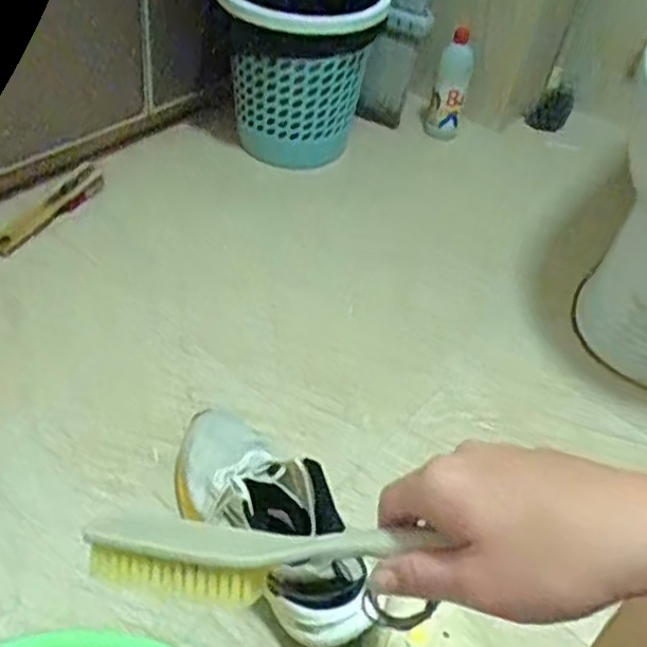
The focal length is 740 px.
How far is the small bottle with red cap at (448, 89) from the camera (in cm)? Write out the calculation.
Edges: (466, 26), (435, 138)
Real span ~ 20.8 cm
Span in the image = sqrt((466 - 435)**2 + (138 - 26)**2) = 116 px
Depth = focal length * real span / span in the image = 740 * 20.8 / 116 = 132.7 cm
